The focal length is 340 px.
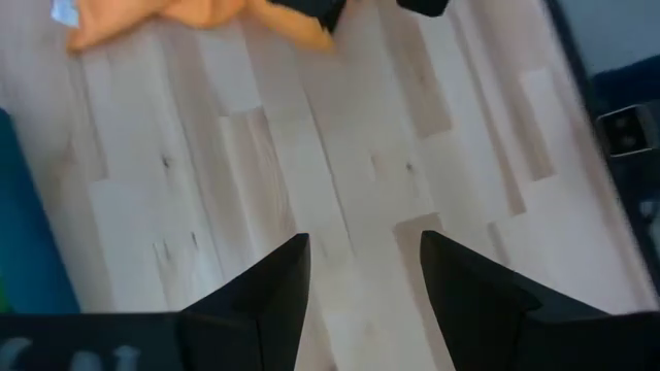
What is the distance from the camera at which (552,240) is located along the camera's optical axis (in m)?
0.326

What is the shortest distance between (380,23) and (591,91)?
232 millimetres

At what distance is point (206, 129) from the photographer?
1.043 ft

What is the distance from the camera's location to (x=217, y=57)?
1.071ft

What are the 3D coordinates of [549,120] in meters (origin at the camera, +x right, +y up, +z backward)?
(0.222, 0.071, -0.340)

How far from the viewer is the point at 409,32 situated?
0.342 meters

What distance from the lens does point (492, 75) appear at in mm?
342

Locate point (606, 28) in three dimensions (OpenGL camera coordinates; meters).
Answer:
(0.294, 0.172, -0.355)

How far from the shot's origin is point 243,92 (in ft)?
1.064

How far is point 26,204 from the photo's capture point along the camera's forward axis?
28.4 centimetres

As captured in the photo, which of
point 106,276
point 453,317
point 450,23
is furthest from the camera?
point 450,23

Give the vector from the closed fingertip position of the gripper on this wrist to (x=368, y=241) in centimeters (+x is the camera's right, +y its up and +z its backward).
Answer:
(2.3, -3.1, -20.5)

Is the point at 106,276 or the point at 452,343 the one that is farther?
the point at 106,276

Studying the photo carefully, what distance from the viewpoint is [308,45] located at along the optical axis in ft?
1.095

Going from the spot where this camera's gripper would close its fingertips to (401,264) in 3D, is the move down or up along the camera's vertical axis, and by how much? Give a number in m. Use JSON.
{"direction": "down", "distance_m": 0.052}

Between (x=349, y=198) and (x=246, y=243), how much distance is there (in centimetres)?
10.4

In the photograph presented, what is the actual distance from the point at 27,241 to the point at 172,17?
0.781 feet

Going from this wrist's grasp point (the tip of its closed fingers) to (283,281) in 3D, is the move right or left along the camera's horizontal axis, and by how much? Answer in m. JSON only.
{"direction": "left", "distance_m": 0.021}

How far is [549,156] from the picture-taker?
33.6 cm

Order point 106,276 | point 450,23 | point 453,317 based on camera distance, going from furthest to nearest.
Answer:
point 450,23, point 106,276, point 453,317

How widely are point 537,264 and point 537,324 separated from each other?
32.0 cm

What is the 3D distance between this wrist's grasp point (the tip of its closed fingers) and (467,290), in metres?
0.040

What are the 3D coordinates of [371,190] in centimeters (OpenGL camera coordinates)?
(3.7, -0.1, -32.1)

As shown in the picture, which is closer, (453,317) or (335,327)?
(453,317)

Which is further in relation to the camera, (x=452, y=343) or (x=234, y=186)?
(x=234, y=186)

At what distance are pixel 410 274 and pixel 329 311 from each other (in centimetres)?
8.3

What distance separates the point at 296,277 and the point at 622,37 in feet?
1.501
